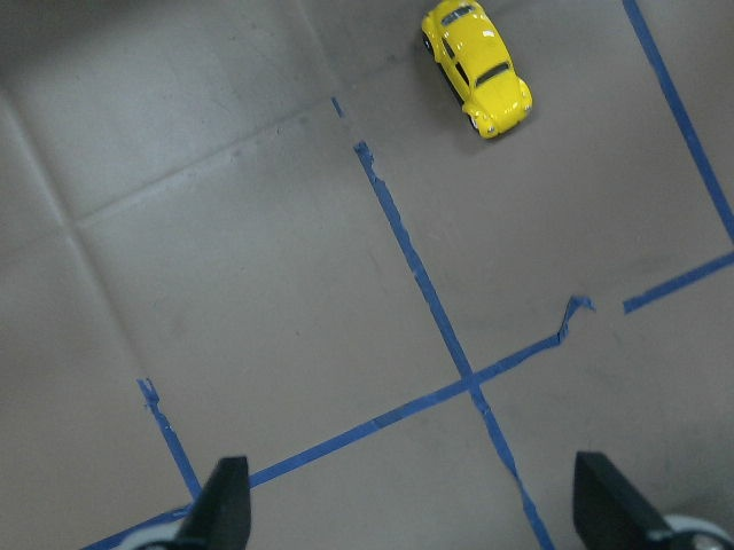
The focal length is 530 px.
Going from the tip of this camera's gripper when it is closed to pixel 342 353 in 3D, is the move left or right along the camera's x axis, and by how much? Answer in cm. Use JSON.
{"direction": "left", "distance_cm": 3.6}

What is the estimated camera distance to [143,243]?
431mm

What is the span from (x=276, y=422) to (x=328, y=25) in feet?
1.059

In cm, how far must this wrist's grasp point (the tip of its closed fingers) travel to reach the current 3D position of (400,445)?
28.3

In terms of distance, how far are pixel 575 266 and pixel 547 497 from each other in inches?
7.44

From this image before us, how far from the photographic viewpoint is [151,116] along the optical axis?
428 mm

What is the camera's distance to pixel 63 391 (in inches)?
17.15

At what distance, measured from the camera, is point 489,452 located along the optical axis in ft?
1.407

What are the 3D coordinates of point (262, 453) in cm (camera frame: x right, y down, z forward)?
(-9.1, 14.9, 43.3)

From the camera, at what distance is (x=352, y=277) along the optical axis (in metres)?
0.427

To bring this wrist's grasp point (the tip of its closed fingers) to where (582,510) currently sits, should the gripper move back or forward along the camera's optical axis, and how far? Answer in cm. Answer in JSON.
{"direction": "back", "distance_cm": 1.9}

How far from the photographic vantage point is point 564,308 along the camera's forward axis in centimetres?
42.4

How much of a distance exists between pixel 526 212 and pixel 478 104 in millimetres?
93

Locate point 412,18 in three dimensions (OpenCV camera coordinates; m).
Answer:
(0.031, -0.202, 0.423)

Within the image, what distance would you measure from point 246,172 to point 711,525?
473 millimetres

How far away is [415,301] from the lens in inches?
16.81

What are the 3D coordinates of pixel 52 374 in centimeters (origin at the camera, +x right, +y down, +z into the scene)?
(-26.5, 8.5, 43.6)

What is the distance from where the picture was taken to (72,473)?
1.435 ft

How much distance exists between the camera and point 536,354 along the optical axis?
0.426 m

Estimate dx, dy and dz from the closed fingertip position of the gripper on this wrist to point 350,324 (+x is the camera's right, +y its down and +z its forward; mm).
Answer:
(-30, -17, 269)

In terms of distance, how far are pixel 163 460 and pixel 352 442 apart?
0.514 ft

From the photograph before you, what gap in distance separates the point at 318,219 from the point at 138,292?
159 mm
